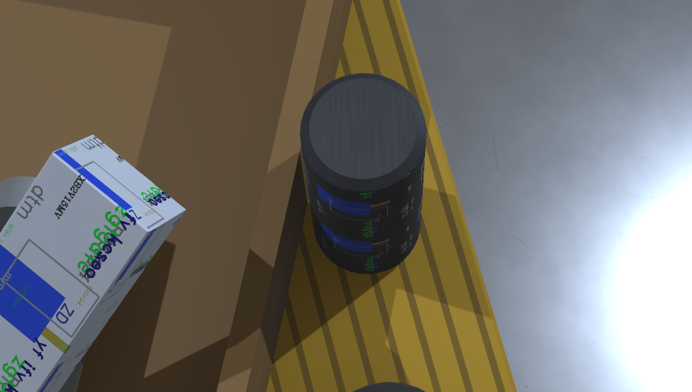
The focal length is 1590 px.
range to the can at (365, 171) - 65 cm.
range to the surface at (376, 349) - 77 cm.
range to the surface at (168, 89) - 81 cm.
